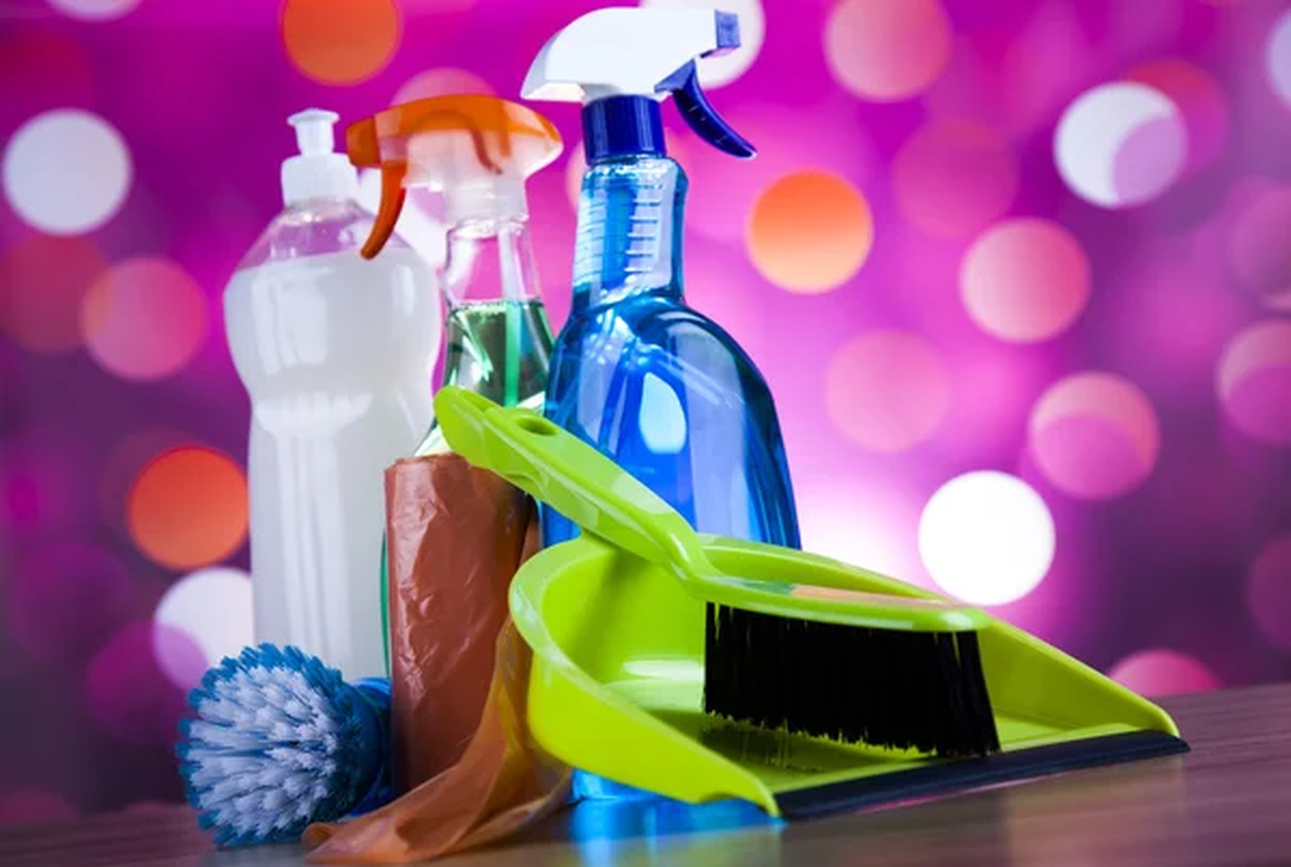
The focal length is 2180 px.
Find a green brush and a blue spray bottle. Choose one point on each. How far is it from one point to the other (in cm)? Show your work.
Green brush: pixel (758, 616), depth ~ 67.9 cm
Blue spray bottle: pixel (640, 287), depth ~ 79.2 cm
Offset in the image plane ~ 11.6 cm
Depth offset = 79.2 - 67.9 = 11.3 cm
Straight-line distance = sqrt(offset in the image plane**2 + depth offset**2) = sqrt(11.6**2 + 11.3**2) = 16.2 cm
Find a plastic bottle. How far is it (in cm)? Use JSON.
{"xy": [328, 403], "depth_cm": 91.6}
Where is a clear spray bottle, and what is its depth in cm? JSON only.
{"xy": [476, 237], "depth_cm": 84.9}
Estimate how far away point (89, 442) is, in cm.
111.1
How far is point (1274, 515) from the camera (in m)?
1.217
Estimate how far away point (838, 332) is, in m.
1.195
